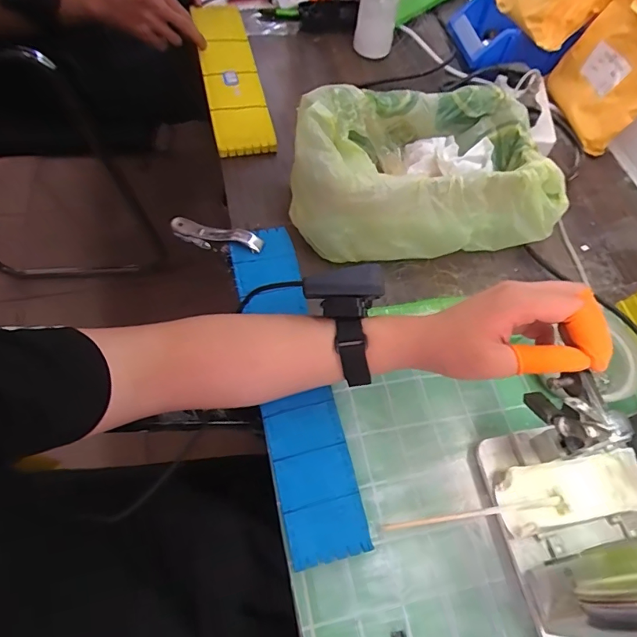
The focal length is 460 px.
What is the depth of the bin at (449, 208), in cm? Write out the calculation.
Edges: (289, 178), (565, 178)
Actual size across the view: about 32.5 cm
Apparent size = 565 - 289 = 276 px
Distance = focal length * actual size / apparent size = 460 * 32.5 / 276 = 54.2 cm
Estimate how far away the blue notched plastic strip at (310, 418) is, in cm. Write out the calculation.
Edges: (258, 230), (339, 558)
Actual size across the view: about 33.9 cm
Apparent size = sqrt((339 - 258)^2 + (558 - 230)^2) = 338 px
Distance = focal length * actual size / apparent size = 460 * 33.9 / 338 = 46.1 cm
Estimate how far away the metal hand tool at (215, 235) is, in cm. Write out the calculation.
Edges: (170, 227), (263, 245)
Actual size across the view: about 11.2 cm
Apparent size = sqrt((263 - 170)^2 + (245 - 227)^2) = 95 px
Distance = focal length * actual size / apparent size = 460 * 11.2 / 95 = 54.2 cm
